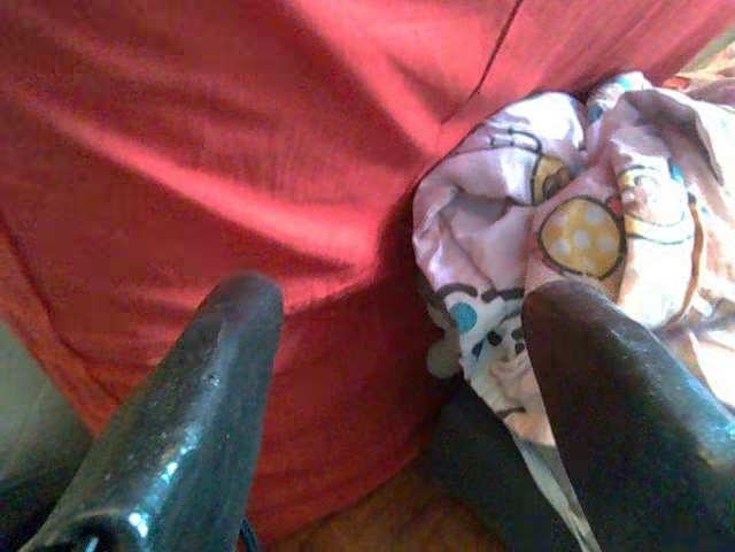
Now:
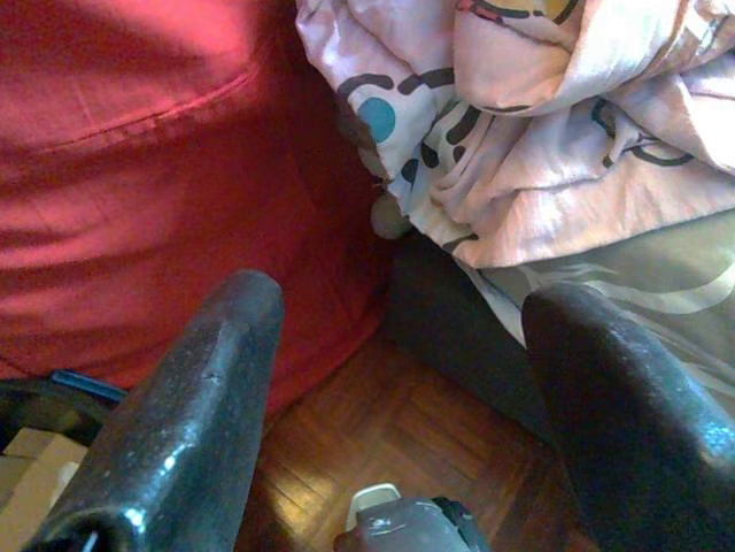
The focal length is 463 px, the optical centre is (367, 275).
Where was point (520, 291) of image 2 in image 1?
[555, 459]
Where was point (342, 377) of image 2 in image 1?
[377, 499]
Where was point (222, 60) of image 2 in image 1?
[360, 261]
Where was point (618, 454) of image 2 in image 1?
on the gripper
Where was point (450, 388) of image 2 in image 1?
[476, 529]
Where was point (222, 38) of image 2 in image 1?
[364, 248]
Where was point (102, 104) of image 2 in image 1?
[285, 290]
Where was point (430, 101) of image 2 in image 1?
[502, 308]
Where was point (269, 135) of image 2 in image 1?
[373, 302]
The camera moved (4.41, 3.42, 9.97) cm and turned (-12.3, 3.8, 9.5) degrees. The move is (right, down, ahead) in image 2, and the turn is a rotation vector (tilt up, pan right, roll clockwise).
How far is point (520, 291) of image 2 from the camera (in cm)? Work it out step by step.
In image 1: (555, 459)
Lens distortion: small
With the camera's turn undone = (555, 459) rotated by (12.3, -3.8, -9.5) degrees = (529, 321)
Disparity in y = 321 - 291 = 30 px
Pixels from centre = 321 - 275 = 46 px
Depth = (focal length · move down - pixels from centre · move ahead) / disparity = (463 · 3.42 - 46 · 9.97) / 30 = (1583.46 - 458.62) / 30 = 1124.84 / 30 = 37.5 cm
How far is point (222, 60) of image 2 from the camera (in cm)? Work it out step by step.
In image 1: (360, 261)
Lens distortion: small
With the camera's turn undone = (360, 261) rotated by (12.3, -3.8, -9.5) degrees = (318, 164)
Disparity in y = 164 - 60 = 104 px
Pixels from centre = 164 - 275 = -111 px
Depth = (focal length · move down - pixels from centre · move ahead) / disparity = (463 · 3.42 - (-111) · 9.97) / 104 = (1583.46 - (-1106.67)) / 104 = 2690.13 / 104 = 25.9 cm
